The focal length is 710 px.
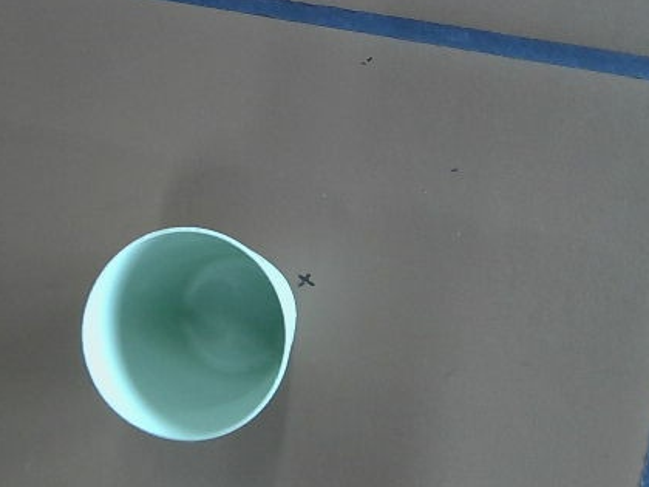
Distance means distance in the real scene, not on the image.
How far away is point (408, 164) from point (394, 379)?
0.322 feet

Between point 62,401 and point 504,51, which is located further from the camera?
point 62,401

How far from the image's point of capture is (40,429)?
349mm

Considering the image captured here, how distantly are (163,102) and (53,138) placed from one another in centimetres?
5.9

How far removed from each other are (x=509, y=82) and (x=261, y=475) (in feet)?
0.699

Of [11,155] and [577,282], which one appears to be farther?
[11,155]

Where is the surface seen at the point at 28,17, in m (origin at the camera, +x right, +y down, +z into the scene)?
(-0.149, -0.114, 0.350)

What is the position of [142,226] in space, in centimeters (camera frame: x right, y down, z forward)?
(-8.8, -0.8, 34.3)

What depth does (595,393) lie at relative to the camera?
0.319 m

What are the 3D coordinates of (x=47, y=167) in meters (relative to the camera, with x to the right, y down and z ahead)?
(-0.138, -0.038, 0.349)

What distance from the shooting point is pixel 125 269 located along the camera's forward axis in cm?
27.1

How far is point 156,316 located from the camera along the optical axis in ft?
1.038

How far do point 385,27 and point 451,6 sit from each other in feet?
0.102

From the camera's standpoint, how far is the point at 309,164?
0.334 m

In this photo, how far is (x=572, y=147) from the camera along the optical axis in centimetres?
32.1

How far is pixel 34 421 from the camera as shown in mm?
350

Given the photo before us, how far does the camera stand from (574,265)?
321 millimetres

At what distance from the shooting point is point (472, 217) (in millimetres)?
326

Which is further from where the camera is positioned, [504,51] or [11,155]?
[11,155]

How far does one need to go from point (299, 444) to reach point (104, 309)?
11.8 centimetres

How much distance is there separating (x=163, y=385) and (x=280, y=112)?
13.6 cm
